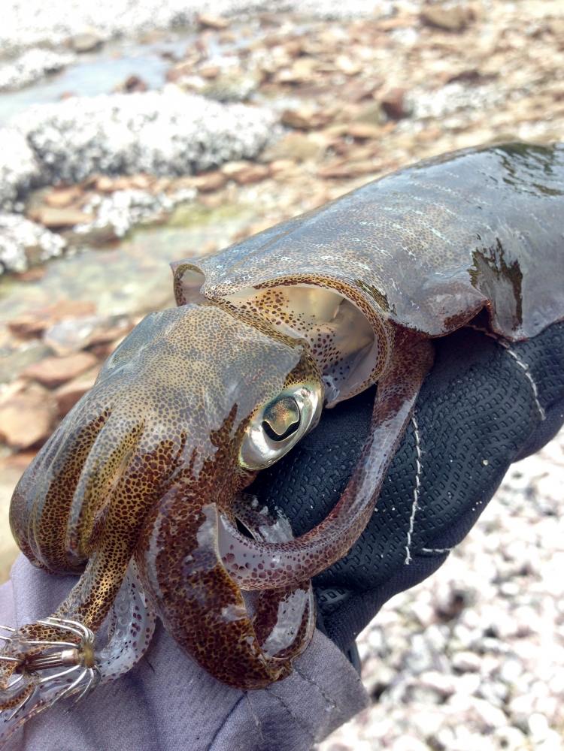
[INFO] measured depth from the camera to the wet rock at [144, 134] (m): 2.21
